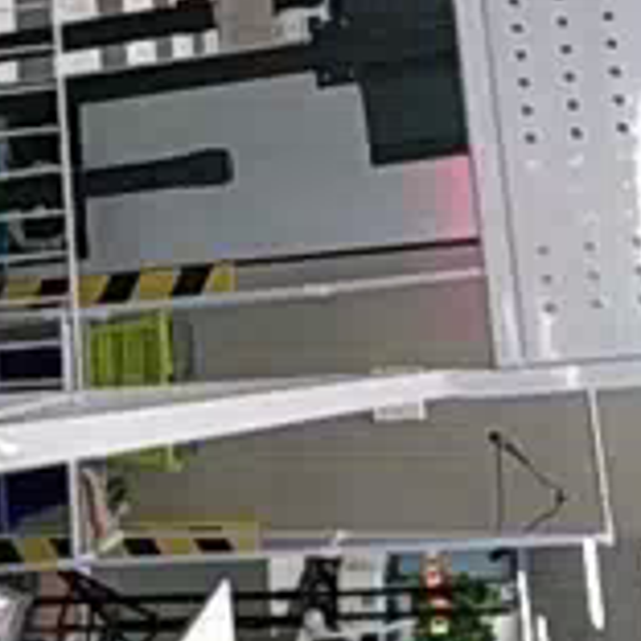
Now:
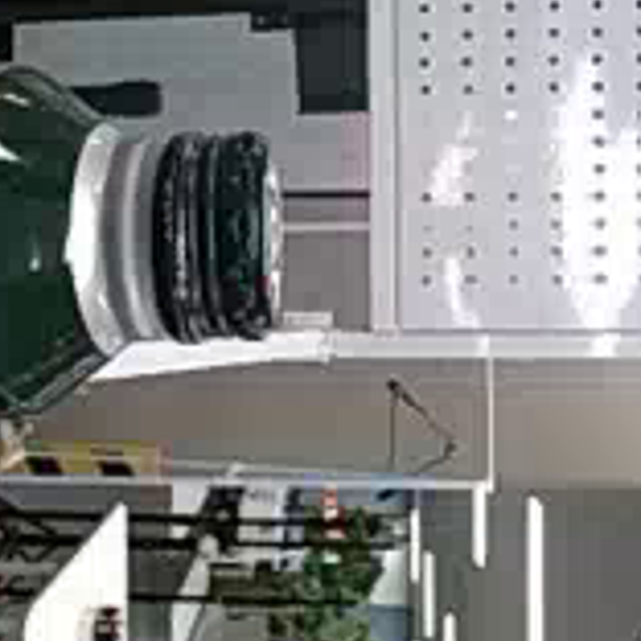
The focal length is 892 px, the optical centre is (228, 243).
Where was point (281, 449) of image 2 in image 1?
[384, 514]
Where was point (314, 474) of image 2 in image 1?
[417, 538]
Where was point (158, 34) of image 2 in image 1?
[223, 101]
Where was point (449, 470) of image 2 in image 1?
[561, 524]
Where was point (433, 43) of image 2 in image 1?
[530, 61]
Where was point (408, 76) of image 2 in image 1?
[507, 95]
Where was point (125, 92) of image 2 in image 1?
[195, 162]
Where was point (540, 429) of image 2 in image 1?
out of view
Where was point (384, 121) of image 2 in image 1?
[487, 145]
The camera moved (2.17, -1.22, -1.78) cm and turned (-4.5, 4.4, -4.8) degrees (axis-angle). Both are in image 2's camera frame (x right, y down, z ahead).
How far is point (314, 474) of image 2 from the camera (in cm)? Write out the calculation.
Same point in image 1: (417, 538)
Lens distortion: small
Without the rotation = (417, 538) rotated by (4.5, -4.4, 4.8) degrees = (322, 470)
Disparity in x = 322 - 314 = 8 px, too small to triangulate
Estimated depth ≈ 195.6 cm
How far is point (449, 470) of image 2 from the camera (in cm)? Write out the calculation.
Same point in image 1: (561, 524)
Lens distortion: small
Without the rotation = (561, 524) rotated by (4.5, -4.4, 4.8) degrees = (458, 466)
Disparity in x = 458 - 449 = 9 px, too small to triangulate
Estimated depth ≈ 193.0 cm
